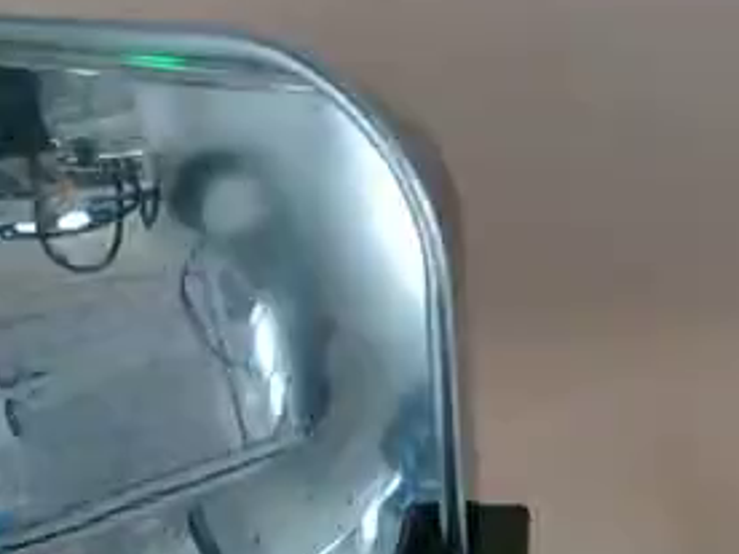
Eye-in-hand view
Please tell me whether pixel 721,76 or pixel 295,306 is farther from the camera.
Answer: Pixel 721,76
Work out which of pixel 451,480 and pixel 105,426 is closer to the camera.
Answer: Pixel 451,480
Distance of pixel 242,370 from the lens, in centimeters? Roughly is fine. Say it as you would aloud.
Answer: Nineteen centimetres
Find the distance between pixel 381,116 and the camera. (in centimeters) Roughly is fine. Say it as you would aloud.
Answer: Fourteen centimetres
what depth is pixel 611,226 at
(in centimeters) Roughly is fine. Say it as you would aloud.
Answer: Fifty-five centimetres
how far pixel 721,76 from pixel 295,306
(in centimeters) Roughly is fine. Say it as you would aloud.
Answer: Forty-one centimetres
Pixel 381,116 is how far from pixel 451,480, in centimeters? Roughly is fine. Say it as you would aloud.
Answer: Five centimetres
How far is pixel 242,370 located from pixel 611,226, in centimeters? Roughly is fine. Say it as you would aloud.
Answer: Thirty-nine centimetres
